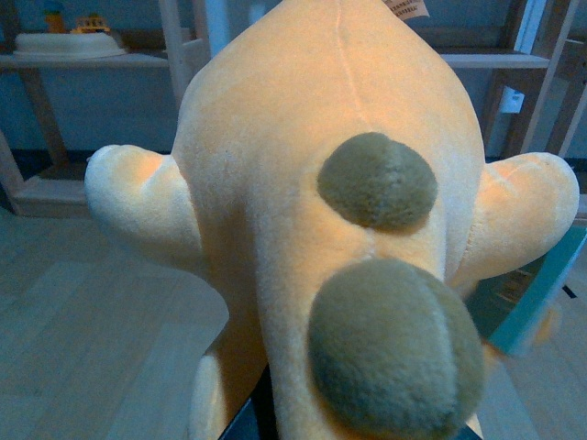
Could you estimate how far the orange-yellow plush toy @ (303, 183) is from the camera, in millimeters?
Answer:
Estimated at 68 millimeters.
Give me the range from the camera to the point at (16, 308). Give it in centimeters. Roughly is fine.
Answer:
86 centimeters from the camera.
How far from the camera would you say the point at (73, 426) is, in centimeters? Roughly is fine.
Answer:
Roughly 62 centimeters from the viewpoint.
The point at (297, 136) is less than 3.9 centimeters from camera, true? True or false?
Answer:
false
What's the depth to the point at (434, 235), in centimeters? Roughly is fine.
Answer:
Close to 7 centimeters.
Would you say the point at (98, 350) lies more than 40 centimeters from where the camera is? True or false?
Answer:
true
